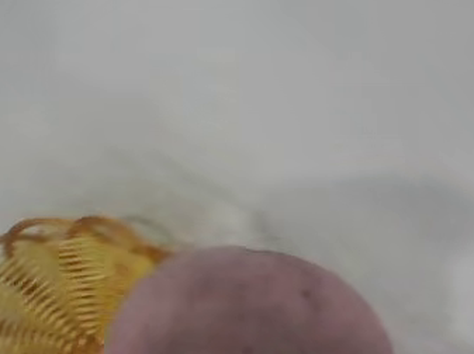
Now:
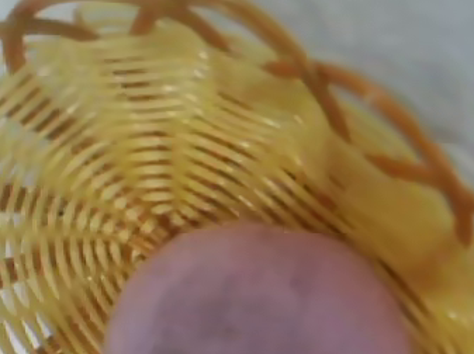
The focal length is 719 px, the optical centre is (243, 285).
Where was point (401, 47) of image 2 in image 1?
[232, 231]
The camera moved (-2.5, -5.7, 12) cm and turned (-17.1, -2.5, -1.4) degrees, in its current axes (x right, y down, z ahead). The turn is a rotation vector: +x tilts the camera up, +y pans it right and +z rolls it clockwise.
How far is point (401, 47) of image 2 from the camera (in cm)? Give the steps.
Match in image 1: (232, 231)
Lens distortion: small
With the camera's turn undone = (232, 231) rotated by (17.1, 2.5, 1.4) degrees = (268, 3)
Parallax in x = 268 - 401 = -133 px
Pixels from centre = 268 - 243 = 25 px
Depth = (focal length * move right - pixels from centre * move ahead) / parallax = (719 * (-2.5) - 25 * 12) / (-133) = (-1797.5 - 300) / (-133) = -2097.5 / (-133) = 15.8 cm
